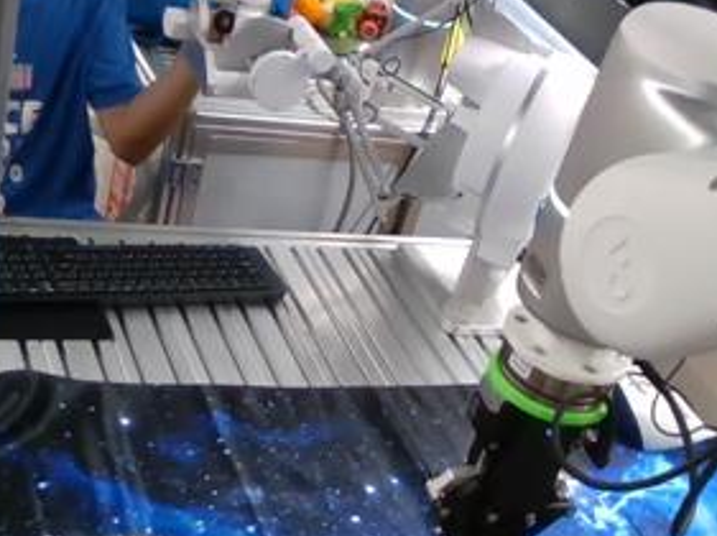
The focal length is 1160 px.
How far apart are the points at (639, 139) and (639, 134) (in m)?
0.003
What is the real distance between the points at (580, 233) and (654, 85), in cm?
12.9
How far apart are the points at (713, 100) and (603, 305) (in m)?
0.138
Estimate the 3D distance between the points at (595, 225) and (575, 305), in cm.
4.3
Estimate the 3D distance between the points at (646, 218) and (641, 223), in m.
0.003
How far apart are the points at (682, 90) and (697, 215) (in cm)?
13.8
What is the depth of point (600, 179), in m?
0.552
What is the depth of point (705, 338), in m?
0.531
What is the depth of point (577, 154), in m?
0.697
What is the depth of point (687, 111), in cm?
61.5
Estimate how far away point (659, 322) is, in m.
0.537
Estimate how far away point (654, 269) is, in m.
0.530
